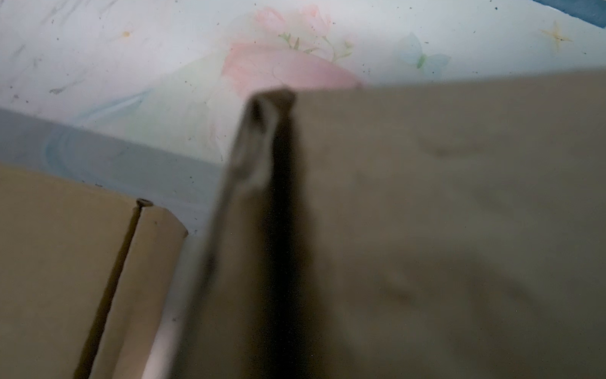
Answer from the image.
> Pixel (217, 101) is less than 40 centimeters from camera, true? Yes or no?
yes
> what is distance of pixel (119, 357) to the camera
In centimetres, please. Roughly is fine. Digits only.
9
> Pixel (85, 330) vs pixel (118, 56), which is nearer the lens?
pixel (85, 330)
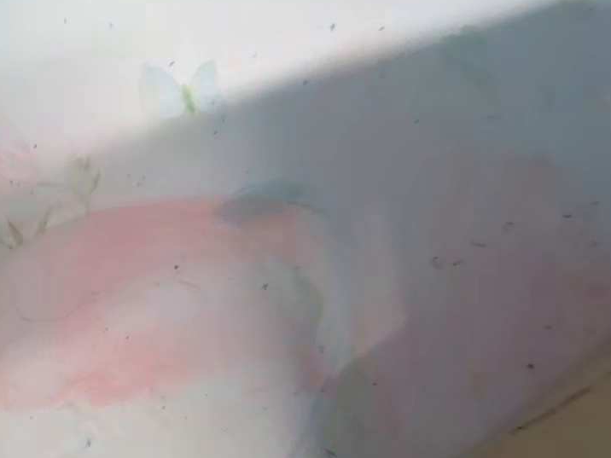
> Pixel (470, 174) is less than 20 centimeters from camera, true? Yes or no?
no
> what is distance of pixel (131, 120) to the camera
In centimetres, please. Roughly is fine. Digits only.
26
> Pixel (519, 121) vs pixel (292, 362), which is nearer the lens?
pixel (292, 362)
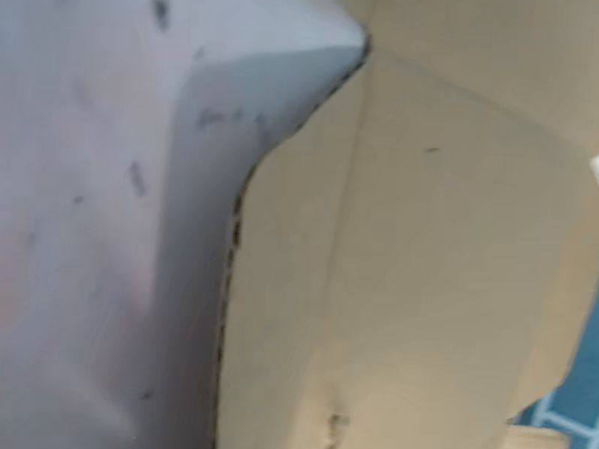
> Pixel (487, 74) is less than 40 centimeters from camera, true? Yes or no?
yes
> what is distance of pixel (162, 10) to the camera
In centimetres, please. Roughly is fine. Digits only.
7
> Pixel (360, 133) vs pixel (224, 7), which is nearer the lens?
pixel (224, 7)
